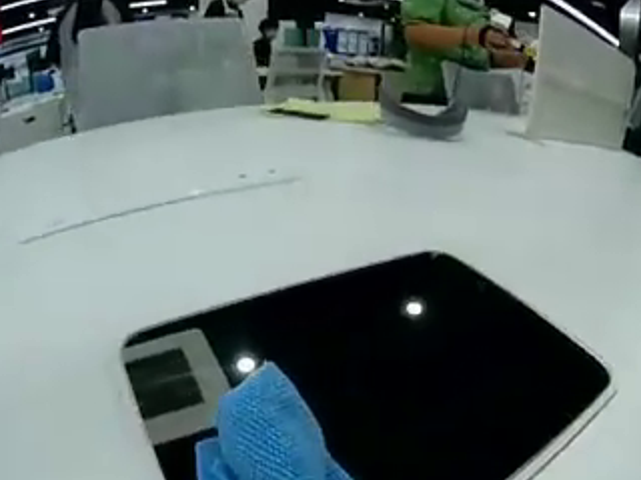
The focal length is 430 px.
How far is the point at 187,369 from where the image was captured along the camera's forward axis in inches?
7.14

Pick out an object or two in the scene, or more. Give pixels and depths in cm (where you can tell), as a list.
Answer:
- cloth [277, 463]: 10.5 cm
- mirror [397, 377]

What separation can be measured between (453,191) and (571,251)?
0.153 m

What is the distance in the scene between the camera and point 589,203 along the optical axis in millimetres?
518

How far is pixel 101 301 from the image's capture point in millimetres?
239

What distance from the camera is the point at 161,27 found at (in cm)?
91.2

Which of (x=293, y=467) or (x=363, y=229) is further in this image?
(x=363, y=229)

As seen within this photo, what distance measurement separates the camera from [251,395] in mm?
126

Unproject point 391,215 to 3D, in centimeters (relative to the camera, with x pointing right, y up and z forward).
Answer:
(6.3, 2.4, 37.6)

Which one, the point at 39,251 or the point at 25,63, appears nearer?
the point at 39,251

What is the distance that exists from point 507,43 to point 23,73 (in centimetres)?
560.1

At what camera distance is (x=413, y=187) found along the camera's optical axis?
45.8 cm

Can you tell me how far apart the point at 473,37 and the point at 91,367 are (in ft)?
4.833

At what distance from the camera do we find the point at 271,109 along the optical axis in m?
0.890

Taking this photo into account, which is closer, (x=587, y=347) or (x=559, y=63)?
(x=587, y=347)

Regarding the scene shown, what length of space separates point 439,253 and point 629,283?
193mm

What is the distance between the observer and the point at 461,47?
1.314 m

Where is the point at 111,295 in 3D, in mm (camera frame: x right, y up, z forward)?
(-132, -30, 245)
